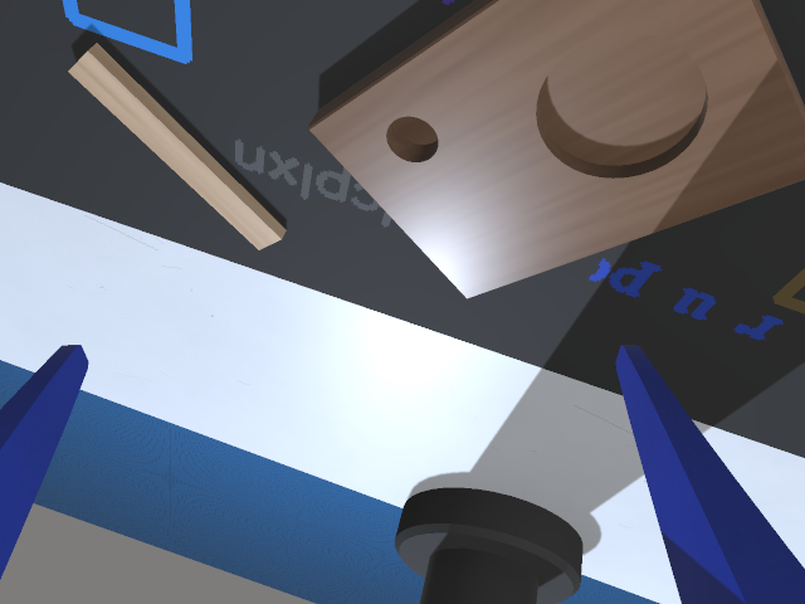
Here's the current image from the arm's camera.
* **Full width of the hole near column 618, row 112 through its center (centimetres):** 3.3
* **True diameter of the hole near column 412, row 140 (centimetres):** 1.2
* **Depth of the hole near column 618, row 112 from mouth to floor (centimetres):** 0.5
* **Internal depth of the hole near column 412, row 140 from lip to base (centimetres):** 0.7
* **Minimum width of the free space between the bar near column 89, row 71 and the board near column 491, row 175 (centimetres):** 3.8
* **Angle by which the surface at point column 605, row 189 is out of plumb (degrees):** 90
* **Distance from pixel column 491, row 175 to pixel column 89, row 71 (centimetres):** 10.3
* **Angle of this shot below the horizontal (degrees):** 39
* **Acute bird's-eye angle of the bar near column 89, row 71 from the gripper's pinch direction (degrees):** 52
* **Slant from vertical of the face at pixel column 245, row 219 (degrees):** 90
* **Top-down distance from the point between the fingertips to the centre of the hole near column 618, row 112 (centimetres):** 4.9
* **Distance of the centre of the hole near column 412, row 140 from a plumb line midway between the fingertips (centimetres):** 1.2
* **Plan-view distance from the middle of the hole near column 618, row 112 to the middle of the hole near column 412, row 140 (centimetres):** 4.5
